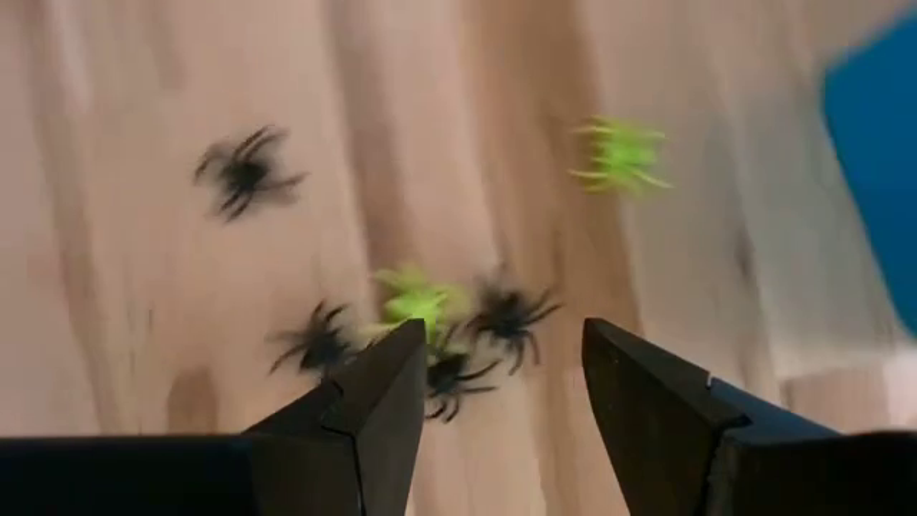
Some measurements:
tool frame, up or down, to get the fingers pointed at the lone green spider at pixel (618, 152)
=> up
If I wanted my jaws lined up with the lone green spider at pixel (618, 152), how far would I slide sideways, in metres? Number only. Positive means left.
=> -0.041
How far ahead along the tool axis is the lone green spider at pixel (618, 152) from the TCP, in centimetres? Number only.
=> 6.7
